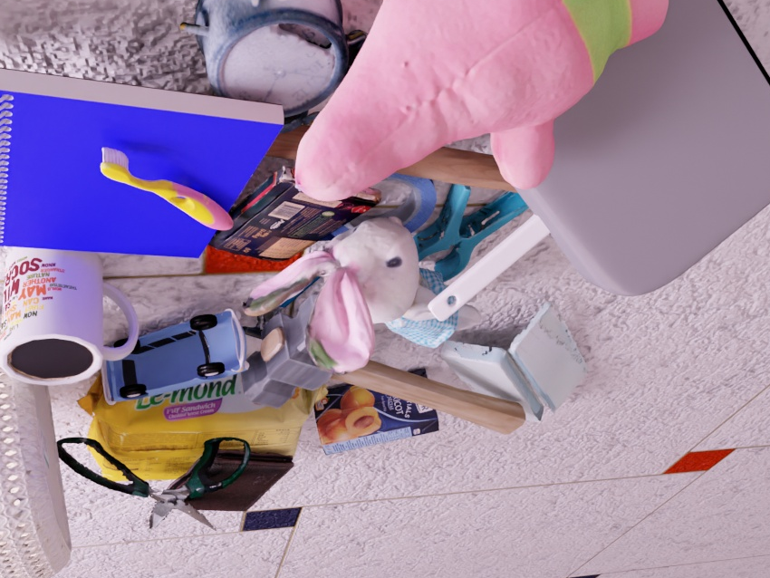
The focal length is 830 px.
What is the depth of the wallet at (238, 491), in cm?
87.6
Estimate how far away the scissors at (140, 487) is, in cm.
81.7
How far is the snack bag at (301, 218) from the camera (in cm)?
60.6
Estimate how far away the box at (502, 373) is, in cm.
88.8
